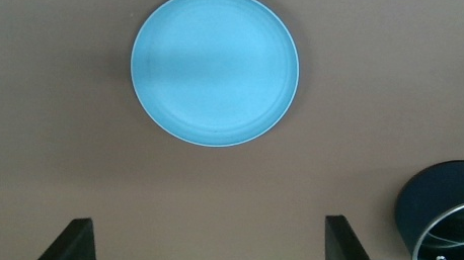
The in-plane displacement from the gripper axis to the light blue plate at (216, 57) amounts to 1.2 cm left and 5.0 cm up.
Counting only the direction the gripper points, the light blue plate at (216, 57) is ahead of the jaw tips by 31.7 cm.
